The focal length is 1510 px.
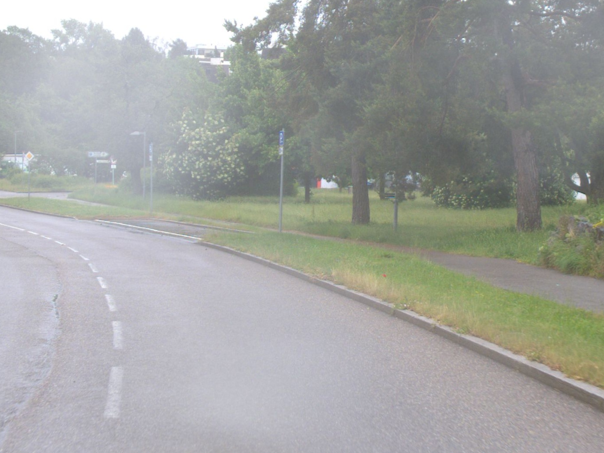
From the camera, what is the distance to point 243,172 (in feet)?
253

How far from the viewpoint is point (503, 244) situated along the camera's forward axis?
33.0 metres

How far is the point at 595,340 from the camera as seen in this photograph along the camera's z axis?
13.6 m

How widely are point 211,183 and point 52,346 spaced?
6427 cm

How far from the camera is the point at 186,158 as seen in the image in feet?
255

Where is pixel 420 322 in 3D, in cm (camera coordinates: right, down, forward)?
(135, 109, 1713)

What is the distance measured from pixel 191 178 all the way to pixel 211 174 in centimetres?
214

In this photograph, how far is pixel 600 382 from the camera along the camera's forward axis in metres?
11.2

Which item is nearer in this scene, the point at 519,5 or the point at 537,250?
the point at 537,250

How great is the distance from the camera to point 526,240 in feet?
108

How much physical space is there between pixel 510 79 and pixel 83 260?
12.4 m

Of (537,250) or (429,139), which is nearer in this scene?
(537,250)

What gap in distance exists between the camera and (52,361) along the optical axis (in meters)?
13.9

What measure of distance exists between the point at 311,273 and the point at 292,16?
25.2m

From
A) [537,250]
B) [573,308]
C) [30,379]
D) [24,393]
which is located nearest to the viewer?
[24,393]

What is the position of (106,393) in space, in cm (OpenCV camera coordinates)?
(-151, 128, 1158)

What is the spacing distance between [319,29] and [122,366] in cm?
3717

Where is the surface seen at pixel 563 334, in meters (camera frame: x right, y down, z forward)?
(2.39, 0.98, 13.83)

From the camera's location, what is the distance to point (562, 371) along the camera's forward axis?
39.8ft

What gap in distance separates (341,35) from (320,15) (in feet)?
5.23

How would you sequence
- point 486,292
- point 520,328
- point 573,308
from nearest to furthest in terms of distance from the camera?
1. point 520,328
2. point 573,308
3. point 486,292

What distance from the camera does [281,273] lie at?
26440 mm
